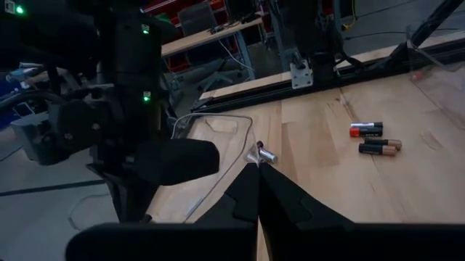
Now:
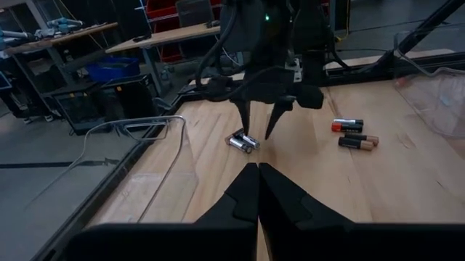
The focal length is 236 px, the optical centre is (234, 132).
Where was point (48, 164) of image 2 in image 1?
[75, 185]
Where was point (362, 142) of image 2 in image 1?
[383, 147]
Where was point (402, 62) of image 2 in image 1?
[418, 54]
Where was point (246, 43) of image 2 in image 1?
moved
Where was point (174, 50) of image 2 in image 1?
[181, 59]
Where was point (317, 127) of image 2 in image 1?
[335, 133]
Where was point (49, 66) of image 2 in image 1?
[67, 89]
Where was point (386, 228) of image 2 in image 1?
on the gripper
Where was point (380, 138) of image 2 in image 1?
[402, 141]
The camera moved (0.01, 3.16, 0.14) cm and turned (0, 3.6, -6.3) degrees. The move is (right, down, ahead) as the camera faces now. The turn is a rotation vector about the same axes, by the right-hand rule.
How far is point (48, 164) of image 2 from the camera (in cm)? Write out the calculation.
In image 1: (75, 185)
Lens distortion: small
Without the rotation = (75, 185) rotated by (0, -3.6, 6.3) degrees = (47, 168)
Disparity in y = 168 - 164 = 4 px, too small to triangulate
Depth ≈ 219.9 cm
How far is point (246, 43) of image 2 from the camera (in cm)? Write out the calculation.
In image 1: it moved, so can't triangulate
Depth ≈ 28.4 cm
